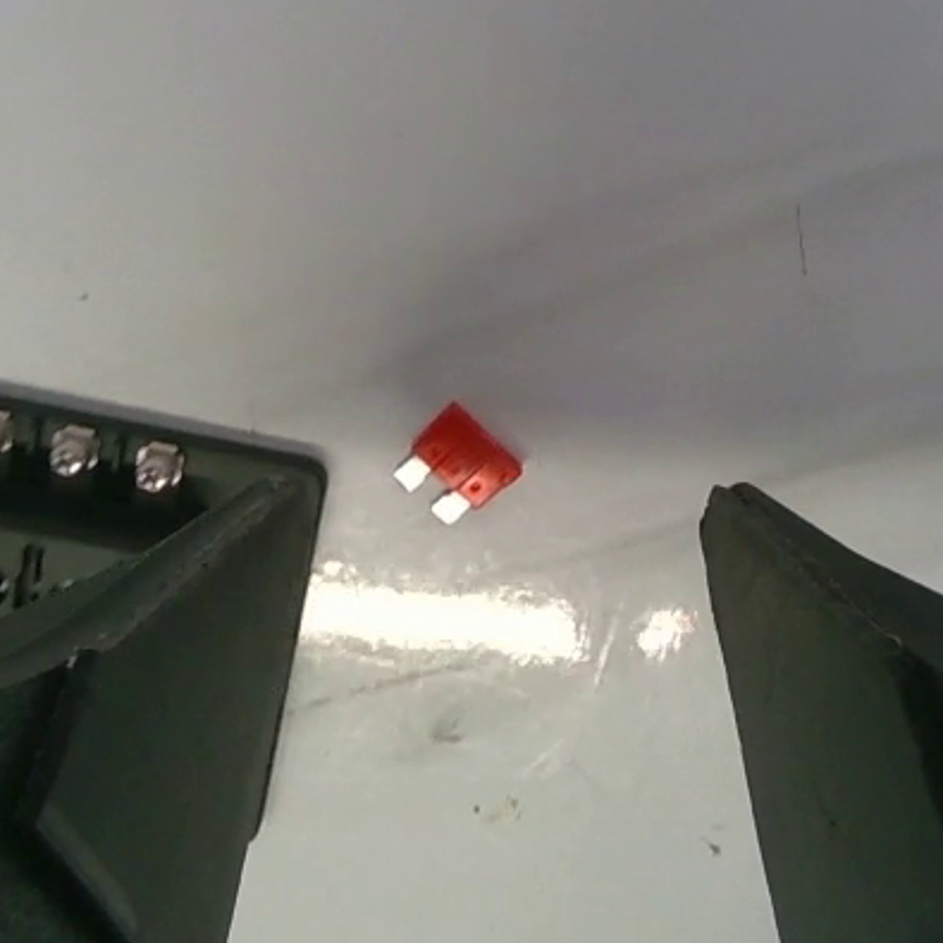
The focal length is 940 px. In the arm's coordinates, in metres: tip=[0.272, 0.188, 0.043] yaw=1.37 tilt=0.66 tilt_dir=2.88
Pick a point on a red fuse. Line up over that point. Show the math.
Red fuse: pixel (457, 452)
Where the gripper would land: (487, 448)
Error right in the image ≈ -0.006 m
Error up in the image ≈ 0.000 m
Image right, in the arm's axes = (cos(yaw), sin(yaw)) = (cos(1.37), sin(1.37)) = (0.199, 0.980)
Image up, in the arm's axes = (-sin(yaw), cos(yaw)) = (-0.980, 0.199)
Move = error right * image right + error up * image up = -0.006 * (0.199, 0.980) + 0.000 * (-0.980, 0.199) = (-0.001, -0.006) m
Target = tip + move = (0.272, 0.188) + (-0.001, -0.006) = (0.271, 0.182) m
Length of the move = sqrt((-0.001)^2 + (-0.006)^2) = 0.006 m
Lined up already (within 0.02 m)? 0.006 < 0.02, so yes
